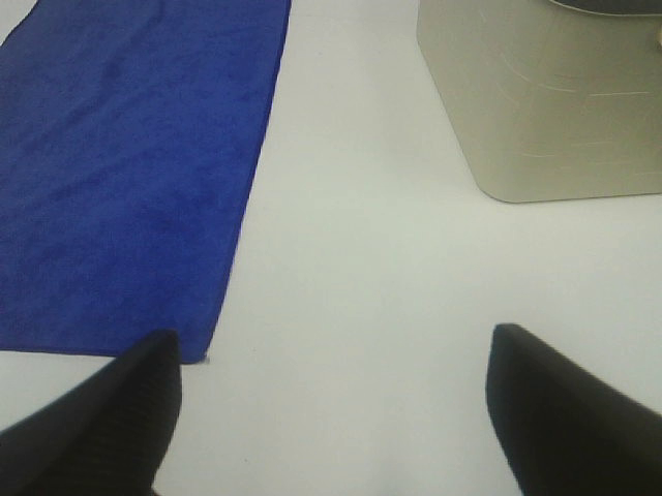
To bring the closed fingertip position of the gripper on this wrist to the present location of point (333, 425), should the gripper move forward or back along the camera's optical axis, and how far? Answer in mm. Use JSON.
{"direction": "forward", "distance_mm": 231}

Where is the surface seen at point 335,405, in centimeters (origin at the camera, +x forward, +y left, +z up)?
(36.0, -0.3, -12.2)

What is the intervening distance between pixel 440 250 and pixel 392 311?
0.250 ft

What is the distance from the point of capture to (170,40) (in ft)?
2.068

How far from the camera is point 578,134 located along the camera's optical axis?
412 millimetres

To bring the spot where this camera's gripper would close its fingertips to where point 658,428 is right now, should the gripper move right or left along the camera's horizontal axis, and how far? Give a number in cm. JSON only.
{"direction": "right", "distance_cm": 4.8}

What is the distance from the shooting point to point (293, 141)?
1.744 feet

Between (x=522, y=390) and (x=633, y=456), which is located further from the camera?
(x=522, y=390)

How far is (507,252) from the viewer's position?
447 mm

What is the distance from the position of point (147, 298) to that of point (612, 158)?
0.400 metres

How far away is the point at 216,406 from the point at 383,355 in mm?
123

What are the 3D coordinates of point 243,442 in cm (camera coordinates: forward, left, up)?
(34.4, 5.8, -14.0)

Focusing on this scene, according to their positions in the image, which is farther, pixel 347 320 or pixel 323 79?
pixel 323 79

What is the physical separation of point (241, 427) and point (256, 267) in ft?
0.429

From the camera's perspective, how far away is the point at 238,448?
0.341 m

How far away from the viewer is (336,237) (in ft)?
1.490

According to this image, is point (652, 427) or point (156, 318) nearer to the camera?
point (652, 427)

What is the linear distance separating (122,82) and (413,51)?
0.342m

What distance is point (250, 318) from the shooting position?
0.401 meters

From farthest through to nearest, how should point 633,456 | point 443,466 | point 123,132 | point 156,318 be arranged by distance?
point 123,132 → point 156,318 → point 443,466 → point 633,456

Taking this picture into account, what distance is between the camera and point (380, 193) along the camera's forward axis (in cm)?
48.8

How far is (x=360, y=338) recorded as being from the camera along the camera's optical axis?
392 mm

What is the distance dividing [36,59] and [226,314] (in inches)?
16.33

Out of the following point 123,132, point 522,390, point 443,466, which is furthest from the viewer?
point 123,132

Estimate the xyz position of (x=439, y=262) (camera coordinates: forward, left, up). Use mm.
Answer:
(438, -91, -28)

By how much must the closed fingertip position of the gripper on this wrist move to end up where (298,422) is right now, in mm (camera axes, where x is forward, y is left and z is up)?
(232, 22, -99)

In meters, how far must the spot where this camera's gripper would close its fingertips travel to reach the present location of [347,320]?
0.284
